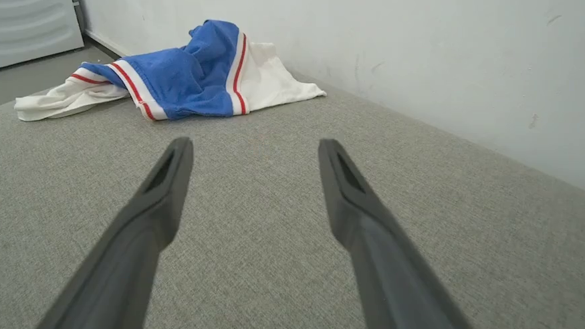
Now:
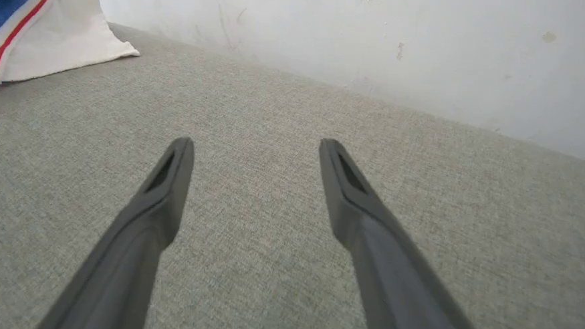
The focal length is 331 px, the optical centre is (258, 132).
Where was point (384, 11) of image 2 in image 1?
[524, 86]
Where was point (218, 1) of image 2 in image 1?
[357, 53]
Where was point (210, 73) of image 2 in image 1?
[377, 119]
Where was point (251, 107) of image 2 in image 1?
[424, 153]
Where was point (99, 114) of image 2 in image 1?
[308, 140]
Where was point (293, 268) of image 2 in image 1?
[501, 276]
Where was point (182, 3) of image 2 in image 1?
[320, 48]
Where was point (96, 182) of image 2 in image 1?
hidden
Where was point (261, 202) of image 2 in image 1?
[462, 228]
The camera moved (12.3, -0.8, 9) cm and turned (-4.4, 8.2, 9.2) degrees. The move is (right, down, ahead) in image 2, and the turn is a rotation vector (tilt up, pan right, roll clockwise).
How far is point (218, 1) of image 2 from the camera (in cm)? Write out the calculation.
Match in image 1: (357, 53)
Lens distortion: small
Without the rotation = (357, 53) rotated by (4.4, -8.2, -9.2) degrees = (293, 17)
Shift in x = 293 - 218 = 75 px
Pixels from centre = 293 - 258 = 35 px
Depth = (focal length * move right - pixels from centre * move ahead) / shift = (331 * 12.3 - 35 * 9) / 75 = (4071.3 - 315) / 75 = 3756.3 / 75 = 50.1 cm
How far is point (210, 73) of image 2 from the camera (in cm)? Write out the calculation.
Match in image 1: (377, 119)
Lens distortion: small
Without the rotation = (377, 119) rotated by (4.4, -8.2, -9.2) degrees = (321, 80)
Shift in x = 321 - 210 = 111 px
Pixels from centre = 321 - 258 = 63 px
Depth = (focal length * move right - pixels from centre * move ahead) / shift = (331 * 12.3 - 63 * 9) / 111 = (4071.3 - 567) / 111 = 3504.3 / 111 = 31.6 cm
